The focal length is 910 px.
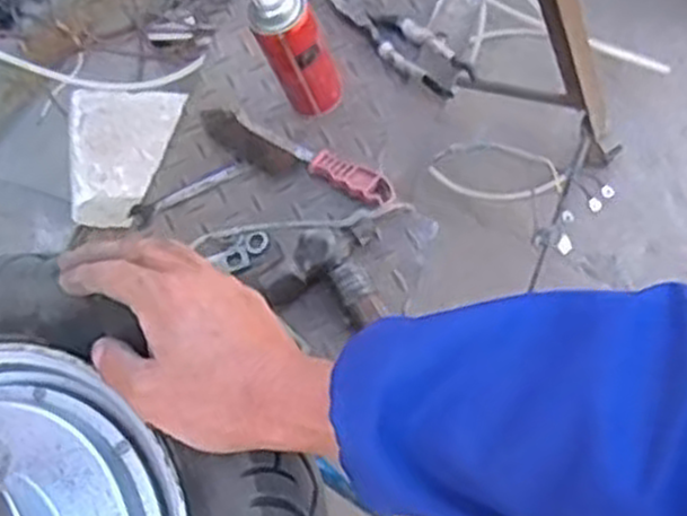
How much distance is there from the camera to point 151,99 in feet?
5.331

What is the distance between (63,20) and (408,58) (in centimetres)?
107.8

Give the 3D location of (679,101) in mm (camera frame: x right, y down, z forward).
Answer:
(670, -312, 1812)

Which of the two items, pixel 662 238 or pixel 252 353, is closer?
pixel 252 353

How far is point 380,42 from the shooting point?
98.8 centimetres

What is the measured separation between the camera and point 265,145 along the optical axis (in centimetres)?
95.2

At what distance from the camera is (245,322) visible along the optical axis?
47.7 cm

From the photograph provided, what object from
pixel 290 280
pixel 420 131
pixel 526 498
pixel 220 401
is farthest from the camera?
pixel 420 131

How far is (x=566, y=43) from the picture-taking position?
1.377 meters

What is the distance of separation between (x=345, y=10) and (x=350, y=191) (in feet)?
0.764

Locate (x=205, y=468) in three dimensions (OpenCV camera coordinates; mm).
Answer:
(-74, 112, 483)

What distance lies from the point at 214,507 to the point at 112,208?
46.02 inches

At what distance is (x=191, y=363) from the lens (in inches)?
17.92

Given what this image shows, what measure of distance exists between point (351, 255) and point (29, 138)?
44.22 inches

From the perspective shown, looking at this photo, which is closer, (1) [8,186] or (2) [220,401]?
(2) [220,401]

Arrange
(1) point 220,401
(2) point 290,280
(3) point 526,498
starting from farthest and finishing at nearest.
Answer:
(2) point 290,280, (1) point 220,401, (3) point 526,498

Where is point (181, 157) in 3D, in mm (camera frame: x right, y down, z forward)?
(-179, -111, 1007)

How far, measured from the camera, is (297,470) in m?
0.495

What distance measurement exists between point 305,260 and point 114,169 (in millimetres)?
786

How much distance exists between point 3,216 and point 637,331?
1.605 meters

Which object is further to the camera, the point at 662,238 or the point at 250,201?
the point at 662,238

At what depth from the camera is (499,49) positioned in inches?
73.73

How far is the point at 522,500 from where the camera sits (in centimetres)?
38.6
